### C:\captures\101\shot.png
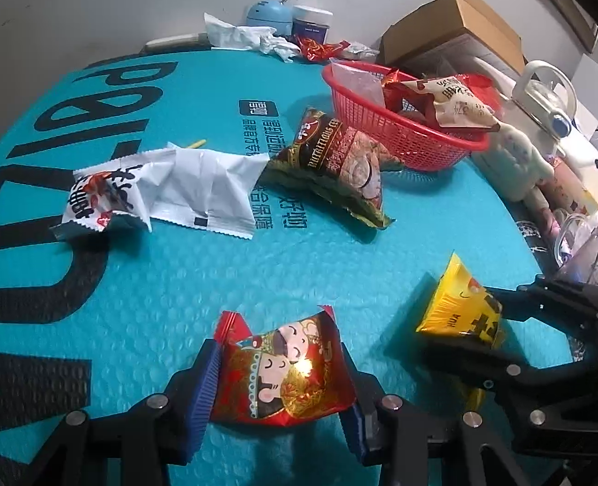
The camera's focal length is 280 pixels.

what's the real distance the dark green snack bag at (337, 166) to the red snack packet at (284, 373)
123 mm.

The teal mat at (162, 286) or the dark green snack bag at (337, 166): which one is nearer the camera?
The teal mat.

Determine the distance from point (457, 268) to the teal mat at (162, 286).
168 mm.

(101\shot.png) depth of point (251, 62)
362 mm.

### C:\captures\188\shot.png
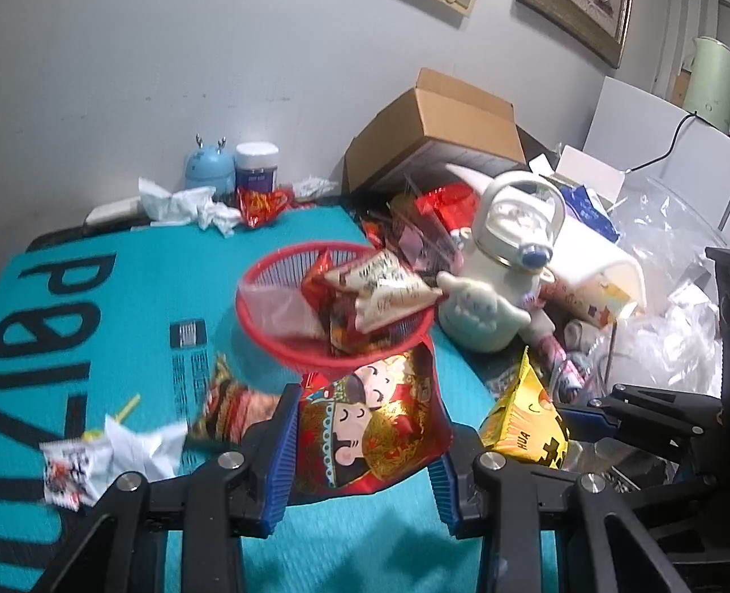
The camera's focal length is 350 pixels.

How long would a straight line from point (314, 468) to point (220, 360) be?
182 mm.

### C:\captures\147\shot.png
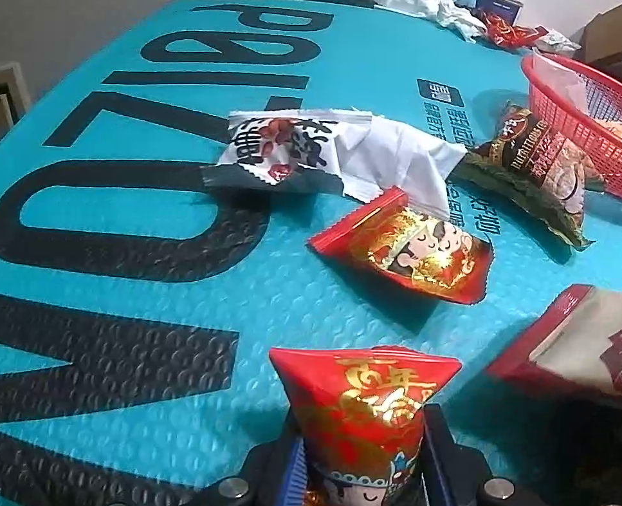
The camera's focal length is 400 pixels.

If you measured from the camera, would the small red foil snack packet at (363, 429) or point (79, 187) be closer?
The small red foil snack packet at (363, 429).

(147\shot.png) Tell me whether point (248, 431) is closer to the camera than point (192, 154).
Yes.

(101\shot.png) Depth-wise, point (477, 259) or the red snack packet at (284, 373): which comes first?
The red snack packet at (284, 373).

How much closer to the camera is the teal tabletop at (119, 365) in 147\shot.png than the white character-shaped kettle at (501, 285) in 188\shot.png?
174 mm.

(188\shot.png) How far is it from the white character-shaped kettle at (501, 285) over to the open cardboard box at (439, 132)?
253 mm.

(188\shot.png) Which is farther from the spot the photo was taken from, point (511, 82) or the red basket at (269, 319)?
Point (511, 82).

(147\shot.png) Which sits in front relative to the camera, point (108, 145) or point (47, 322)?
Point (47, 322).

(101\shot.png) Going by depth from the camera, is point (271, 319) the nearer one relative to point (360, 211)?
Yes.

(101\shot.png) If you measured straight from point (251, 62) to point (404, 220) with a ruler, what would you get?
333 mm.

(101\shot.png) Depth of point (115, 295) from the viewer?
125 mm.

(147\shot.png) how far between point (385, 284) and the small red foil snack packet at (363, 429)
91 mm.

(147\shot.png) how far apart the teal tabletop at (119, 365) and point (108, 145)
151 mm.

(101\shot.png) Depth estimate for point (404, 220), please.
206 mm.

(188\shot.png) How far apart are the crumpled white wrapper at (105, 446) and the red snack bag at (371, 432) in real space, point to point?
211 mm.

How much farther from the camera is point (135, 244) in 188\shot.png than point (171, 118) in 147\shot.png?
170 mm.

